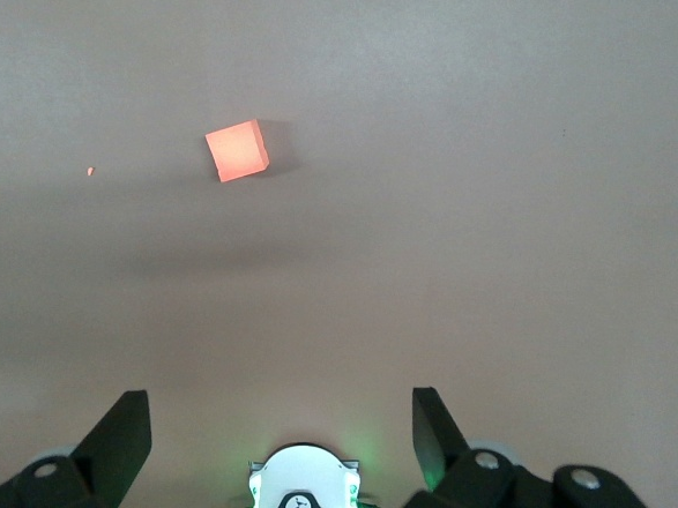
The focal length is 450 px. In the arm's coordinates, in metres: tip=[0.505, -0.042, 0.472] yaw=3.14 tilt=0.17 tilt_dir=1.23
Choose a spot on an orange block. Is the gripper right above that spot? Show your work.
Orange block: at (237, 147)
Where the gripper would land: (319, 182)
Gap right in the image ~ -0.098 m
Gap up in the image ~ 0.055 m
Image right, in the arm's axes = (cos(yaw), sin(yaw)) = (cos(3.14), sin(3.14)) = (-1.000, 0.002)
Image up, in the arm's axes = (-sin(yaw), cos(yaw)) = (-0.002, -1.000)
Move = gap right * image right + gap up * image up = -0.098 * (-1.000, 0.002) + 0.055 * (-0.002, -1.000) = (0.098, -0.055) m
Goal = tip + move = (0.505, -0.042) + (0.098, -0.055) = (0.603, -0.097) m
Length of the move = sqrt(0.098**2 + (-0.055)**2) = 0.112 m
Lined up (within 0.02 m)? 0.112 >= 0.02, so no
